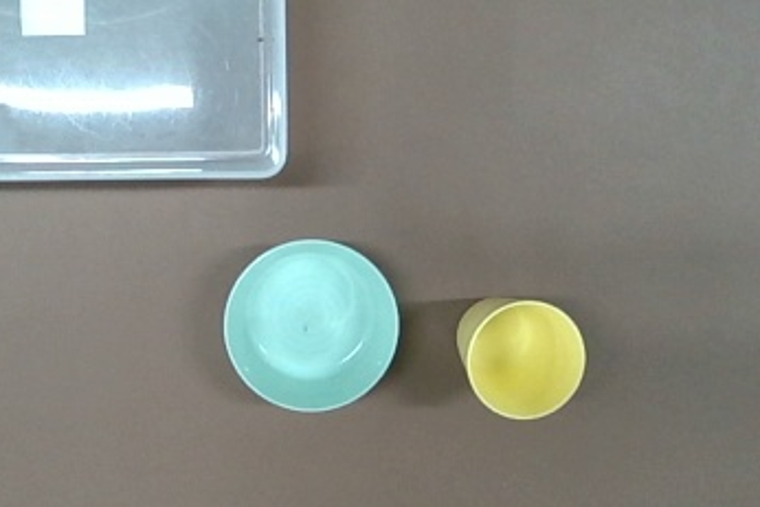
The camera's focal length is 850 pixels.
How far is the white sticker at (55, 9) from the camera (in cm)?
59.8
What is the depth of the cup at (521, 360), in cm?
55.2
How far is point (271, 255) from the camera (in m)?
0.60
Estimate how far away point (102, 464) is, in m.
0.64
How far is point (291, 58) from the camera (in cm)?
60.4
